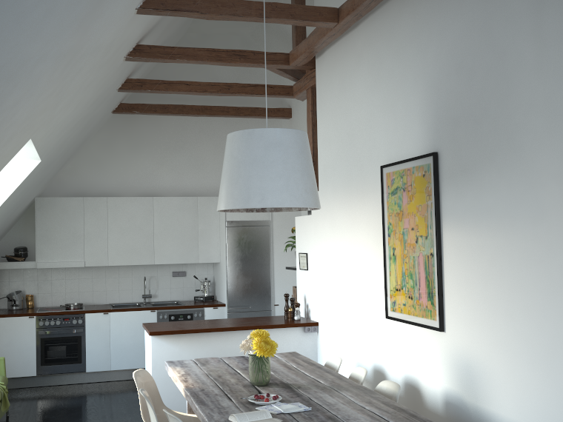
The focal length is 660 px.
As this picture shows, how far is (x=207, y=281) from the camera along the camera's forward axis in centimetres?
921

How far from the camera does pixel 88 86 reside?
5639mm

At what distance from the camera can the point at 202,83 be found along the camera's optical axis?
7.68 metres

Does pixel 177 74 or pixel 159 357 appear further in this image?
pixel 177 74

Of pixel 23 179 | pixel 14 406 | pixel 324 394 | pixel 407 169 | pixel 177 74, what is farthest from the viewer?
pixel 177 74

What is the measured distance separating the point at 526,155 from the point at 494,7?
91 centimetres

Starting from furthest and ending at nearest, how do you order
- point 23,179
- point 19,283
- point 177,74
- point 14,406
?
point 177,74
point 19,283
point 14,406
point 23,179

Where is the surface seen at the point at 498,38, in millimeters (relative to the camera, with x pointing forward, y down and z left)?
(3753, -974, -1223)

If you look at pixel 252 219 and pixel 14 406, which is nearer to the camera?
pixel 14 406

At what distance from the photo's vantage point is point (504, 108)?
12.2ft

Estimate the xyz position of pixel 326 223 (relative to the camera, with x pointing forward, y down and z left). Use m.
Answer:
(6.36, 0.13, -0.43)

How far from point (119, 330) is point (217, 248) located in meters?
1.70

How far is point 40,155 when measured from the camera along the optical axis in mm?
6152

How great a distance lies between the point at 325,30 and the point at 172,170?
13.9ft

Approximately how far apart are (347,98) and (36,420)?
4373 mm

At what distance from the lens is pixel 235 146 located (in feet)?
13.8

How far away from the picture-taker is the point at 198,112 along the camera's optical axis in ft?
29.6

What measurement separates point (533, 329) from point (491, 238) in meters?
0.59

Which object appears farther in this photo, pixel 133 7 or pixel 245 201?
pixel 133 7

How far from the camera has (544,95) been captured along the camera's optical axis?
11.2ft

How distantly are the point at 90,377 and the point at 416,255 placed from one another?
17.1ft

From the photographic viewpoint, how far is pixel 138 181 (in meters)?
9.15

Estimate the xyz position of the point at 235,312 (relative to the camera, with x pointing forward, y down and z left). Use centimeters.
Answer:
(868, 134, 61)
